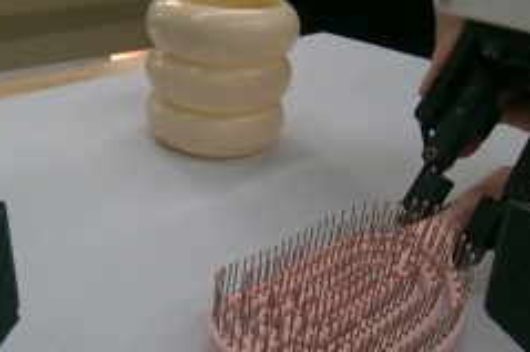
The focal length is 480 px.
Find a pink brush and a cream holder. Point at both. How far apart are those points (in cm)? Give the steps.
Pink brush: pixel (335, 319), depth: about 19.1 cm
Cream holder: pixel (225, 29), depth: about 28.8 cm
Gap in the image plane: about 15.7 cm
Depth gap = 28.8 - 19.1 = 9.7 cm
Straight-line distance = sqrt(gap in the image plane^2 + depth gap^2) = sqrt(15.7^2 + 9.7^2) = 18.5 cm
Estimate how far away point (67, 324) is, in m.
0.206
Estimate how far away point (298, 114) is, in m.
0.425
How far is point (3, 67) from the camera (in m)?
1.532
